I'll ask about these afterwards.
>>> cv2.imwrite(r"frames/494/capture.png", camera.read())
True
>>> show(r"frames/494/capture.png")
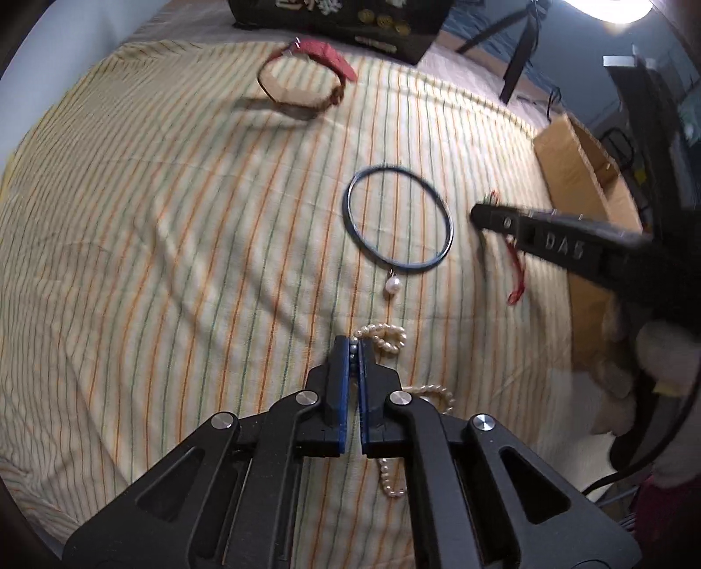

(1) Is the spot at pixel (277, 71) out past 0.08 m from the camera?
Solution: yes
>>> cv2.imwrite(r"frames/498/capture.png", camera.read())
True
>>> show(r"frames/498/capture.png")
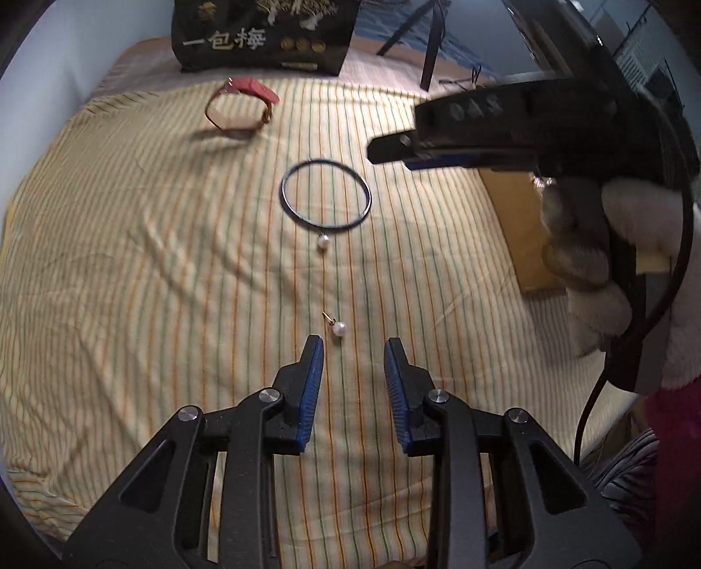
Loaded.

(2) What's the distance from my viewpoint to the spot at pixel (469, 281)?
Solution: 0.200 m
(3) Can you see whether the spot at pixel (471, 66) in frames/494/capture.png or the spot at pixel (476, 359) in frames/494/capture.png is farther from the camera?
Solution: the spot at pixel (471, 66) in frames/494/capture.png
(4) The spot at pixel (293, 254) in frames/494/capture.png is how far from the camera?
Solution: 0.130 m
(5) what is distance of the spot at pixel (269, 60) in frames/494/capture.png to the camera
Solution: 0.121 m
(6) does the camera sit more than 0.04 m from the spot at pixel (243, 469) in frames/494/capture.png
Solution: yes
